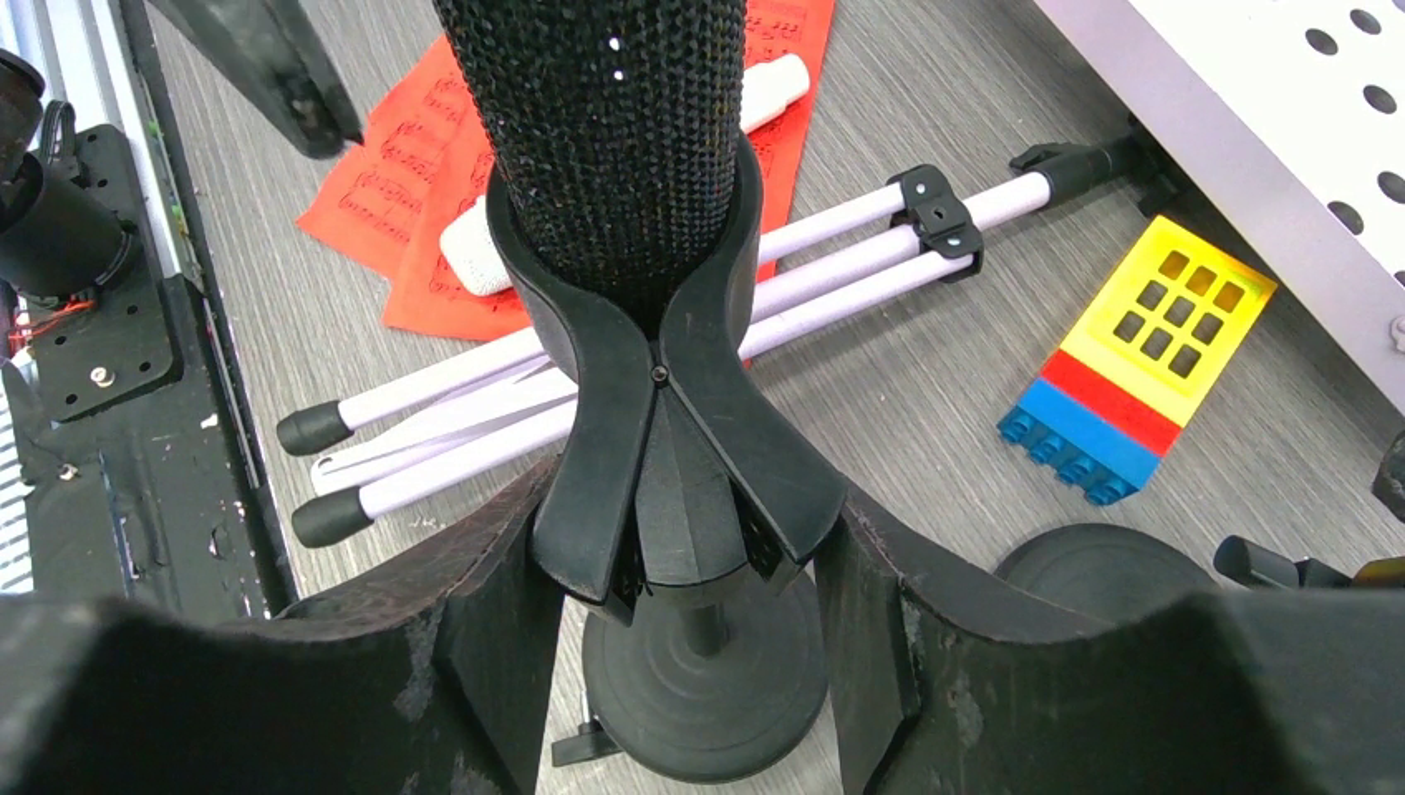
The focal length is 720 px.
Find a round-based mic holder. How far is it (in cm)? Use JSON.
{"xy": [695, 496], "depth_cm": 11.3}
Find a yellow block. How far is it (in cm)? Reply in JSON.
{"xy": [1158, 332], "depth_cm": 33.7}
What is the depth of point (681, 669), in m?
0.304
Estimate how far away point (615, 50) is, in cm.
8.6
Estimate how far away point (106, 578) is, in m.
0.349
